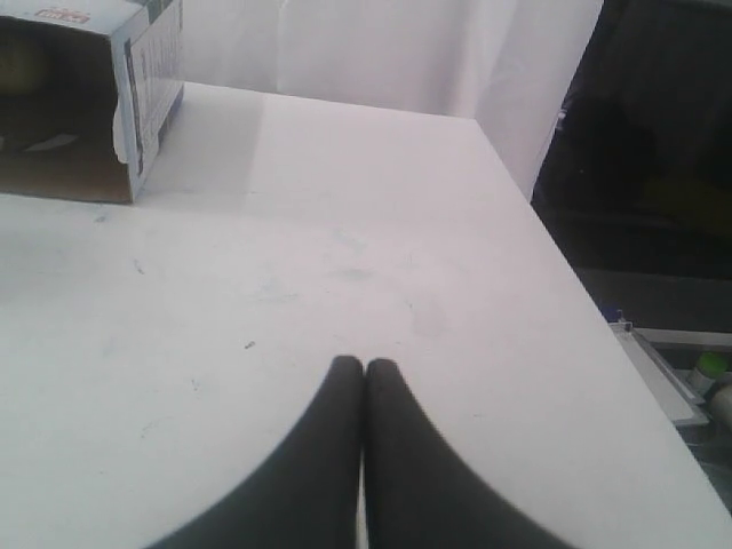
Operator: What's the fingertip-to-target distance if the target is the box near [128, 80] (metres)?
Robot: 0.395
